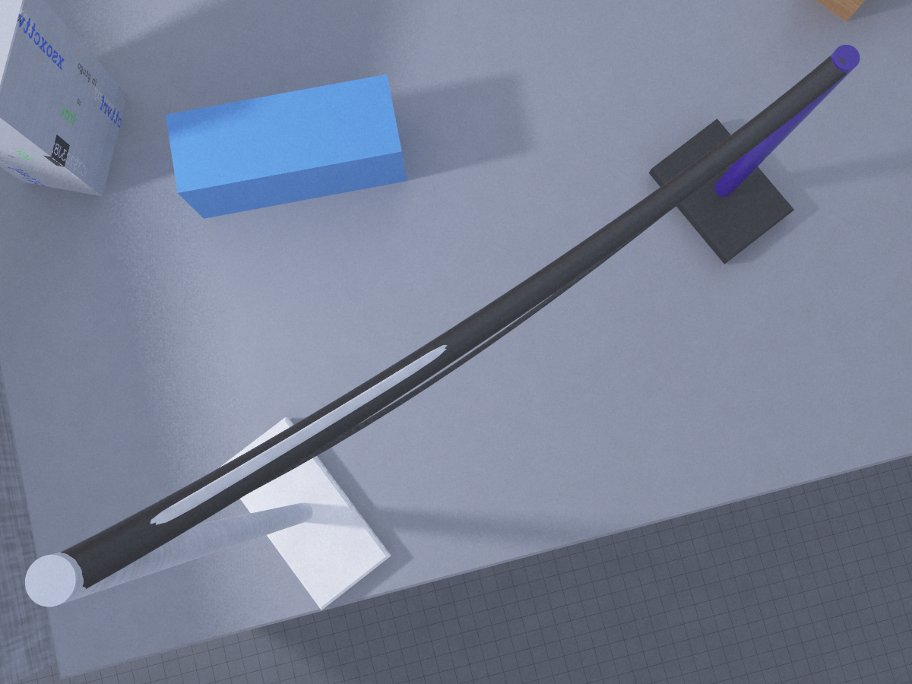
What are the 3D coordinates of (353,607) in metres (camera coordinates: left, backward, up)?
(0.166, -1.498, -0.428)

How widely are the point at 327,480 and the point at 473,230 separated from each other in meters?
0.222

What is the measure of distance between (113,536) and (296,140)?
0.436m

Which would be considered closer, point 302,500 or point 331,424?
point 331,424

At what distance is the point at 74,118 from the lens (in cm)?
66.2

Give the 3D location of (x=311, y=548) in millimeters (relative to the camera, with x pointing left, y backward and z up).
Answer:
(106, -679, -151)

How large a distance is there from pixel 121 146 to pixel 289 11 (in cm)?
17.3

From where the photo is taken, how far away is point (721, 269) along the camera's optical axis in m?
0.722

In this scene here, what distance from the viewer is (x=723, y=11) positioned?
0.751 m

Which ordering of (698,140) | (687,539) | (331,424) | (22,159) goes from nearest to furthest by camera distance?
(331,424), (22,159), (698,140), (687,539)

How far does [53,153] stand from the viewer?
64.1cm

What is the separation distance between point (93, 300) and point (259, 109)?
0.658 ft

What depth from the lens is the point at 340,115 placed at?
0.669 meters

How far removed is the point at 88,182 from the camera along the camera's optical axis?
2.301ft

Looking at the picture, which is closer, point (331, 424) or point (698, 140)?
point (331, 424)

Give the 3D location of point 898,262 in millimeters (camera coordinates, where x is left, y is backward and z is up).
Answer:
(-344, -722, 62)

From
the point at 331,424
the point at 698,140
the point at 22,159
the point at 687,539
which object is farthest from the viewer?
the point at 687,539

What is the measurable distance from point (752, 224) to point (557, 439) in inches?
8.73

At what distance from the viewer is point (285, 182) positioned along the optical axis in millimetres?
681

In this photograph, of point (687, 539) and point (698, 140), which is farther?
point (687, 539)

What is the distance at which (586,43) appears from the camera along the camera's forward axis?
748mm

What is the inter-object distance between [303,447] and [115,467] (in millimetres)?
412

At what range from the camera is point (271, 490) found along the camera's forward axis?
26.97 inches
